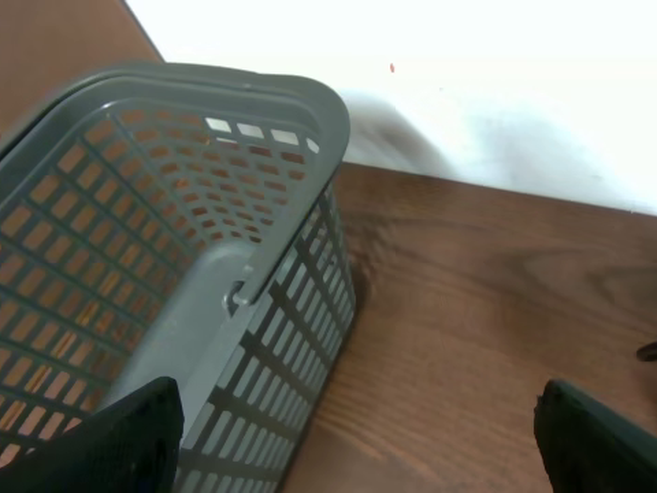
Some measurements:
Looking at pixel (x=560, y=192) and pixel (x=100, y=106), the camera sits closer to pixel (x=100, y=106).
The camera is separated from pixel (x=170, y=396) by ten centimetres.
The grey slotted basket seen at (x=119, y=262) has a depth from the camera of forty-eight centimetres.
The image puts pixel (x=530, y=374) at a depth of forty-four centimetres.
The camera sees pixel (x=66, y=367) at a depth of forty-five centimetres.
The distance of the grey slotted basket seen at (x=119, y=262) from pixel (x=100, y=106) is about sixteen centimetres.
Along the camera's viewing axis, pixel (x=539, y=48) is thirty-nine centimetres out.
